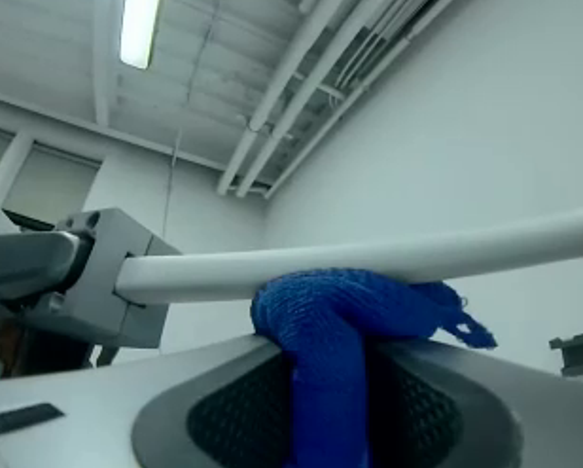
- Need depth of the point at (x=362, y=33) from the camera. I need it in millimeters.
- 1300 mm
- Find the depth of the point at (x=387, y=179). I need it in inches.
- 49.3 in
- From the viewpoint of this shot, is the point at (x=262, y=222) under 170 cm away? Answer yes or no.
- No
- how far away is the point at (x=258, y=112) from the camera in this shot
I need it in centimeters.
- 176.5 cm
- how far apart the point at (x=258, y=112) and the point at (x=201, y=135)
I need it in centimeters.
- 93.6 cm
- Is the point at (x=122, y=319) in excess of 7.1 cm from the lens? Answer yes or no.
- Yes
